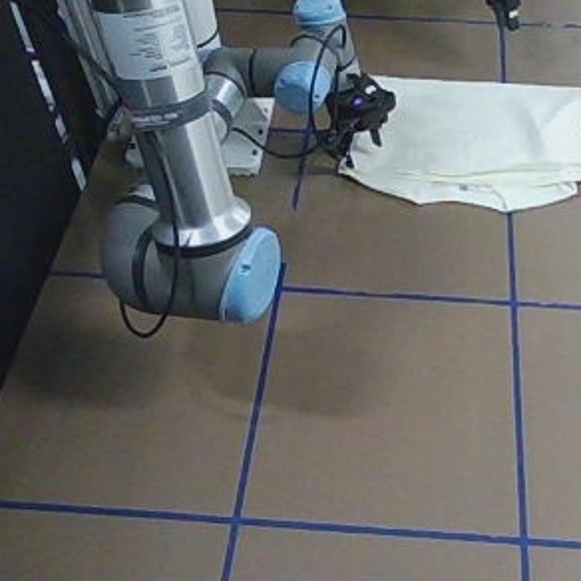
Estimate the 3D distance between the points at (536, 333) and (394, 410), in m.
0.27
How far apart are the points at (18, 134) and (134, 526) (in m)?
0.67
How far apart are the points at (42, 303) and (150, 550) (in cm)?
48.8
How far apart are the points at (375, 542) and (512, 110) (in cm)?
92.4
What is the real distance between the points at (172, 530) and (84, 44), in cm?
86.7
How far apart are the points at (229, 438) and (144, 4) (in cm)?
62.8
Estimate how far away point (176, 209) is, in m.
0.80
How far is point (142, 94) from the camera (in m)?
0.72
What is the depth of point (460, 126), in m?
1.47
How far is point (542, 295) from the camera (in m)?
1.25
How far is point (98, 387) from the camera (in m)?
1.14
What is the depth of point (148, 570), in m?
0.98
